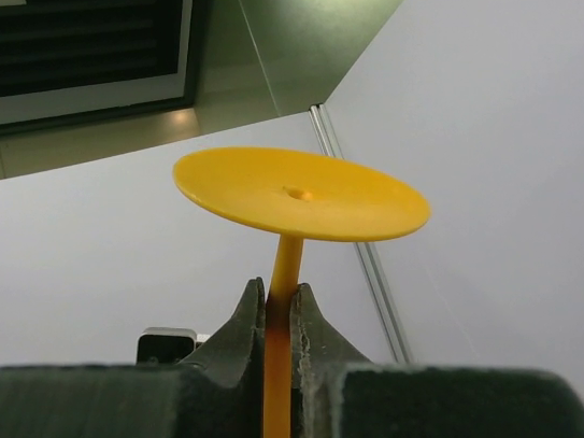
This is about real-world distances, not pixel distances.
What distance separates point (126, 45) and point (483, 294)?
6.836 feet

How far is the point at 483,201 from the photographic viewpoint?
22.87 inches

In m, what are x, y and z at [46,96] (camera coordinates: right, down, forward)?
(-1.244, -0.621, 2.121)

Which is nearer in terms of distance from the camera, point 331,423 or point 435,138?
point 331,423

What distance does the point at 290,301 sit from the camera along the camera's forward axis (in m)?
0.125

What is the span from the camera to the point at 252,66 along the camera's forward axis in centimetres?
146.7

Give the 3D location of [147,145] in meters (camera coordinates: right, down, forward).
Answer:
(-0.796, -0.402, 2.325)

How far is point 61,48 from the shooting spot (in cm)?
198.0

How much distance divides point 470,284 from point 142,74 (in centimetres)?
211.8

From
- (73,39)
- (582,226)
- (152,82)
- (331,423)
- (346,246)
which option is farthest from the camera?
(152,82)

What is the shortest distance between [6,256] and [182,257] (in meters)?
0.299

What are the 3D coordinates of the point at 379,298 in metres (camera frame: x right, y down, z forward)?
(0.176, 0.161, 0.849)

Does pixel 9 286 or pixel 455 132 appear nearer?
pixel 455 132

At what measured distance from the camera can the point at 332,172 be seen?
5.34 inches

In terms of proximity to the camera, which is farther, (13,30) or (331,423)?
(13,30)

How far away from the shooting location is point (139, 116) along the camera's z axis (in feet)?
7.741

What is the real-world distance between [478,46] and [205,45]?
166.1cm

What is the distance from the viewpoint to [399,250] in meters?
0.781

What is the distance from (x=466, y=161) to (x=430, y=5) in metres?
0.226

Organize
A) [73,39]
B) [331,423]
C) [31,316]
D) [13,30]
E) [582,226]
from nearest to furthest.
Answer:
[331,423], [582,226], [31,316], [13,30], [73,39]

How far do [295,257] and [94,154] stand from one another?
237.1 cm

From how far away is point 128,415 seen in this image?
0.031 metres

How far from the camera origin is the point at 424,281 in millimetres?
731
